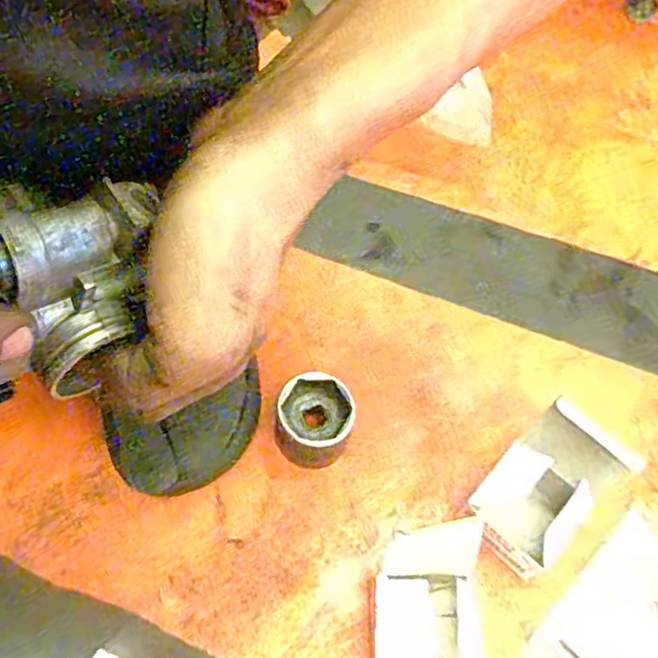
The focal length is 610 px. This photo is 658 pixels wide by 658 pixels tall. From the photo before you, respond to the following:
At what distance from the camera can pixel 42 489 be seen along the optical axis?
409 millimetres

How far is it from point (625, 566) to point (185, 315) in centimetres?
37.5

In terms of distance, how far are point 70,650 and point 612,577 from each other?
337mm

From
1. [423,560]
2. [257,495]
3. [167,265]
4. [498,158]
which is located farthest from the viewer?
[498,158]

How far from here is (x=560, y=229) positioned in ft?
1.823

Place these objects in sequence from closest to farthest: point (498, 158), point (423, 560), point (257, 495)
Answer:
point (423, 560) → point (257, 495) → point (498, 158)

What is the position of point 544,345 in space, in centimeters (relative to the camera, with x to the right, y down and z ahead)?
(16.6, 1.2, 50.3)

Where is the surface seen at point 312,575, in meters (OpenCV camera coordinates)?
(-0.012, 0.155, 0.402)

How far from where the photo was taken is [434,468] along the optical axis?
45.0 centimetres

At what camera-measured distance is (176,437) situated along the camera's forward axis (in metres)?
0.394

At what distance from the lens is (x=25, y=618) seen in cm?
37.4

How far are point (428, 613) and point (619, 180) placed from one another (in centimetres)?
43.4

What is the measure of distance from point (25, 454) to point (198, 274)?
32.4 cm

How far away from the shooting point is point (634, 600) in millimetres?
416

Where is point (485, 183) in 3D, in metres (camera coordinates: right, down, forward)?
(0.142, -0.134, 0.573)

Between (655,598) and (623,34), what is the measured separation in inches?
24.05

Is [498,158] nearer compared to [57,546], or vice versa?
[57,546]

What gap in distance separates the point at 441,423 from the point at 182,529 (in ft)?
0.656

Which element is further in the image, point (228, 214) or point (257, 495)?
point (257, 495)

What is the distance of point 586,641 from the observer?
0.400m

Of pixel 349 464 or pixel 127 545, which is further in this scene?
pixel 349 464

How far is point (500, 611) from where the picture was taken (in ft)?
1.325

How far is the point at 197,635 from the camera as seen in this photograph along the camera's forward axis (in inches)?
14.96
